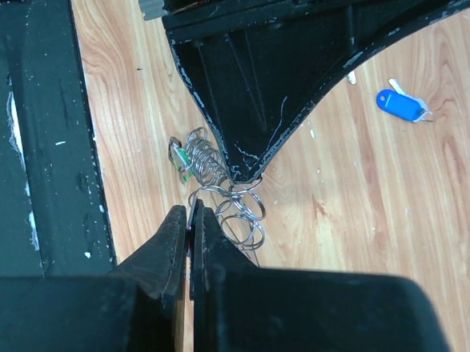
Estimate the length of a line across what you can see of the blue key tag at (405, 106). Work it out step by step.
Physical size: about 5.3 cm
Edges: (382, 89), (422, 120)
Size in the image = sqrt((422 - 382)^2 + (120 - 89)^2) = 51 px
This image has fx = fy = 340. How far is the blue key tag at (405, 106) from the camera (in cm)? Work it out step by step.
Depth = focal length * physical size / size in the image = 340 * 5.3 / 51 = 35.3 cm
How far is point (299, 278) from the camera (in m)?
0.034
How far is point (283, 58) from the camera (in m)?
0.121
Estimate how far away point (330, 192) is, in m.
0.344
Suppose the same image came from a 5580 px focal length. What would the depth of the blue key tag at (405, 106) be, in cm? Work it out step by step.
Depth = focal length * physical size / size in the image = 5580 * 5.3 / 51 = 579.9 cm
